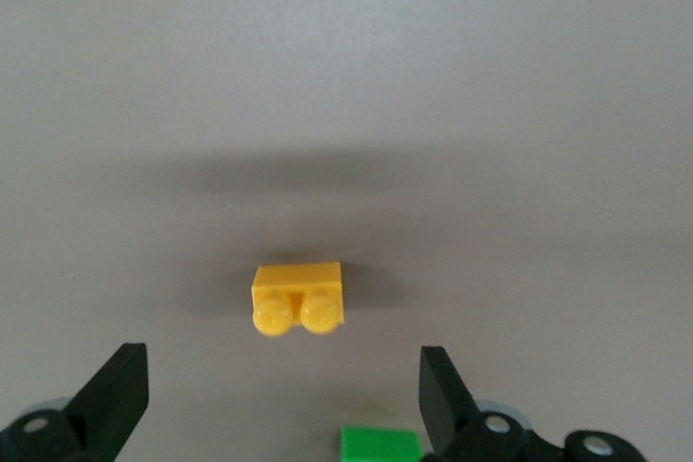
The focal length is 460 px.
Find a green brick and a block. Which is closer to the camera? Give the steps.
Green brick: at (363, 444), depth ≈ 37.2 cm
Block: at (302, 294), depth ≈ 32.7 cm
Depths: 32.7 < 37.2
Answer: block
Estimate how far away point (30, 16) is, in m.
0.316
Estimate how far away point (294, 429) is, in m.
0.390
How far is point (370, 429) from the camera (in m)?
0.388
